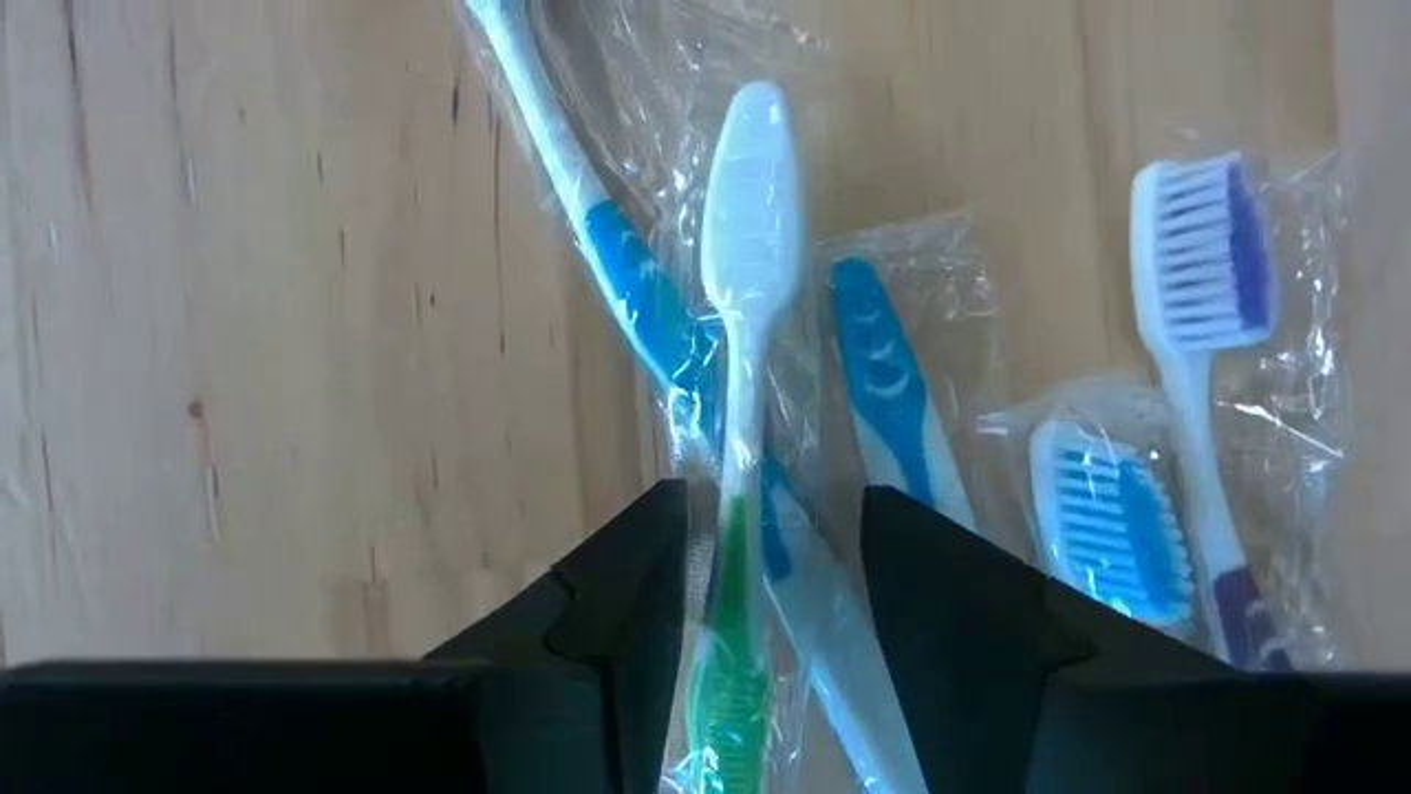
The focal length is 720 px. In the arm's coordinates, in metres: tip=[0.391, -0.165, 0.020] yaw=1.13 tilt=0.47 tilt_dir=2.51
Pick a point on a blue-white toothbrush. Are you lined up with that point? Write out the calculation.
Blue-white toothbrush: at (905, 444)
Where the gripper would land: (775, 527)
Gap right in the image ≈ 0.020 m
Gap up in the image ≈ 0.013 m
Image right, in the arm's axes = (cos(yaw), sin(yaw)) = (cos(1.13), sin(1.13)) = (0.427, 0.904)
Image up, in the arm's axes = (-sin(yaw), cos(yaw)) = (-0.904, 0.427)
Move = gap right × image right + gap up × image up = 0.020 × (0.427, 0.904) + 0.013 × (-0.904, 0.427) = (-0.003, 0.024) m
New position = tip + move = (0.391, -0.165) + (-0.003, 0.024) = (0.388, -0.141) m
Distance to move = √((-0.003)² + 0.024²) = 0.024 m
Lined up (within 0.02 m)? 0.024 ≥ 0.02, so no
